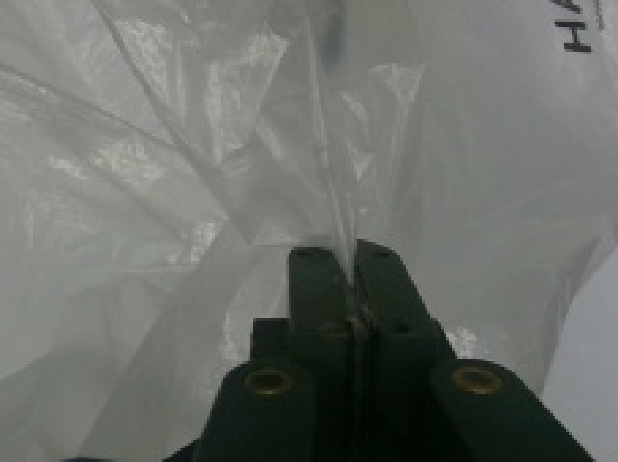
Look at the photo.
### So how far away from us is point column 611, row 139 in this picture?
Measured from the camera, point column 611, row 139 is 25.8 centimeters away.

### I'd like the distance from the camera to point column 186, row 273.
The depth of point column 186, row 273 is 24.8 centimeters.

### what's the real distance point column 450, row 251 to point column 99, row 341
The segment joining point column 450, row 251 and point column 99, row 341 has a length of 15.5 centimeters.

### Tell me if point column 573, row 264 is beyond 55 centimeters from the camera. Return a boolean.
false

